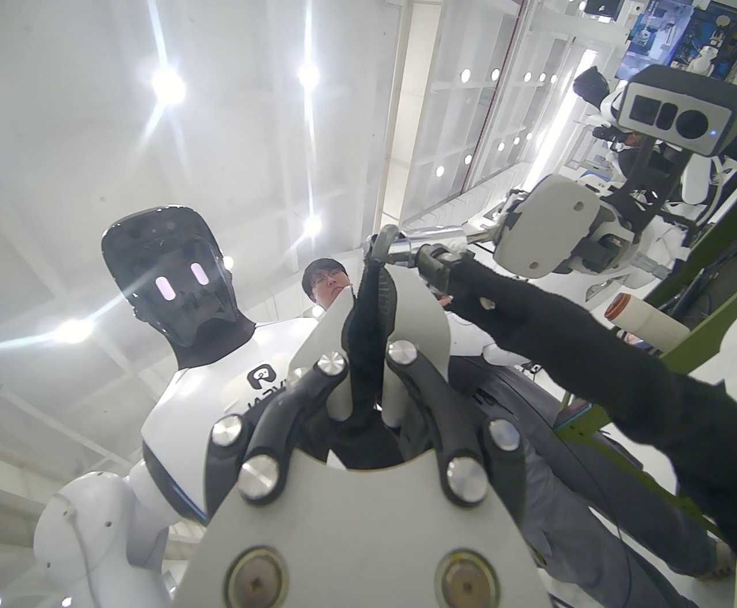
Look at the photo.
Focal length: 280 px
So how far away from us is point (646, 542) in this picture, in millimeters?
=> about 633 millimeters
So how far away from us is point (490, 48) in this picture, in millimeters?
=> about 5152 millimeters
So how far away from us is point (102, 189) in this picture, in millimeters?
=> about 2920 millimeters
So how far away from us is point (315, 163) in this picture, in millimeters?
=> about 4411 millimeters
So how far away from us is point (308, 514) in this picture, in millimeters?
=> about 53 millimeters
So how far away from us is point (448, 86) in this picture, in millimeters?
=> about 5031 millimeters
